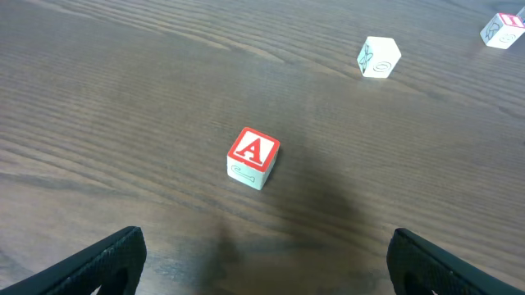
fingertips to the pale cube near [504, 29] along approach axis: 29.5 cm
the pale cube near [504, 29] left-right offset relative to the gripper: Right by 30.2 cm
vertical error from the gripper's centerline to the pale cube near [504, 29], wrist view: Up by 6.1 cm
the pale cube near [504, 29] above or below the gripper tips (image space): Above
